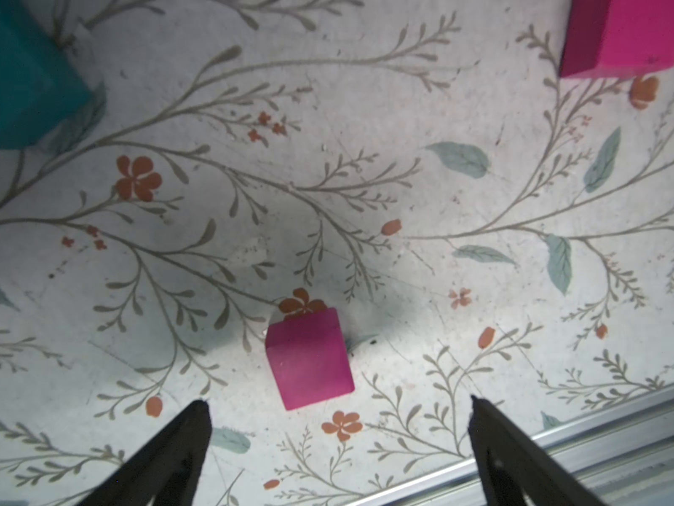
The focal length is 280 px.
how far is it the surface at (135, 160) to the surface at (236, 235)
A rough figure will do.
0.04 meters.
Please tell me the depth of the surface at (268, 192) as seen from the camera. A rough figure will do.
0.10 meters.
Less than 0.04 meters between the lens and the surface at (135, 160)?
No.
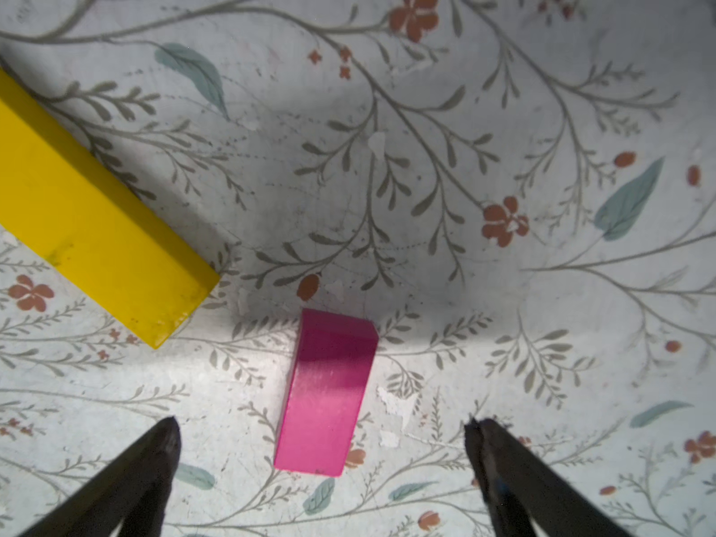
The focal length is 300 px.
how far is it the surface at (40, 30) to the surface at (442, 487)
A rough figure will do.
0.23 meters.
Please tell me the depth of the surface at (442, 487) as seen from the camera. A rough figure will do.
0.15 meters.
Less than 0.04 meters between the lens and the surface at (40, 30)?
No.
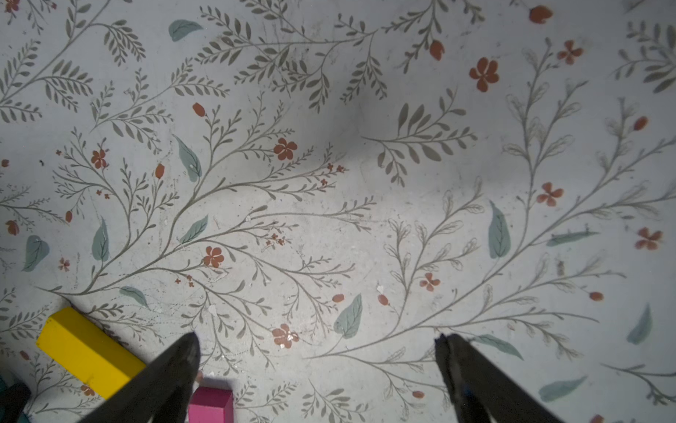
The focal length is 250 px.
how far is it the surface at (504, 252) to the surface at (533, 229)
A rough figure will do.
0.02 meters.
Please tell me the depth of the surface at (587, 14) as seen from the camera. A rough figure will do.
0.14 meters.
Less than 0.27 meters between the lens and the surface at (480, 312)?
Yes.
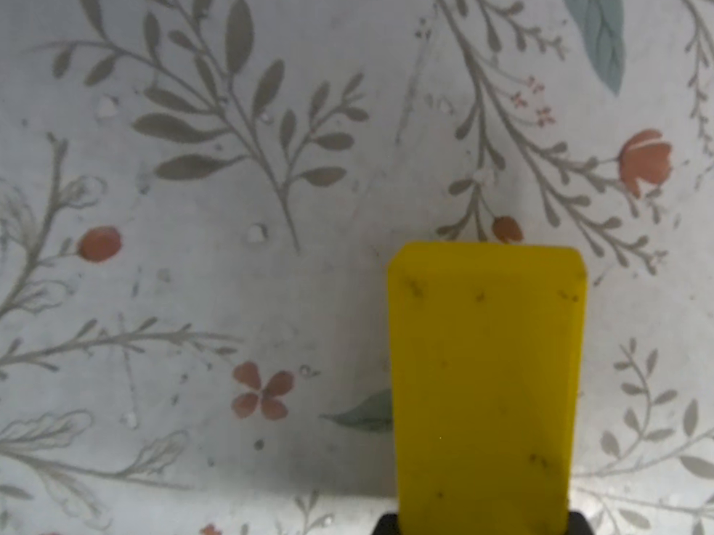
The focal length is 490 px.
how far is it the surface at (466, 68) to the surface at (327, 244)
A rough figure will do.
0.04 meters.
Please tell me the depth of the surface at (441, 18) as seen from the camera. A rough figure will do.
0.09 meters.
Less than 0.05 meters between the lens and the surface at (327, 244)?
No.
